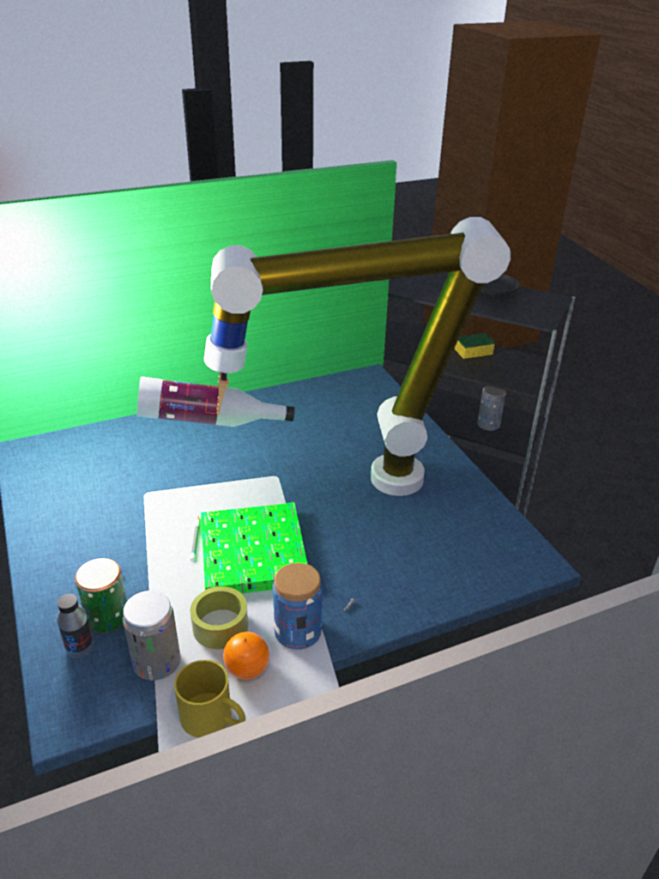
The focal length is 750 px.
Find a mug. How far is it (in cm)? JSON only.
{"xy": [202, 689], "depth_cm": 117.3}
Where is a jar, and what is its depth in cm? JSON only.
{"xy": [297, 606], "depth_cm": 118.7}
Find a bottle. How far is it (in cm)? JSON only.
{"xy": [74, 627], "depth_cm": 119.1}
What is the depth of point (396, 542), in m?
1.471
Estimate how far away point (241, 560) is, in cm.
138.5
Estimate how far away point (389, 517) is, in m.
1.530
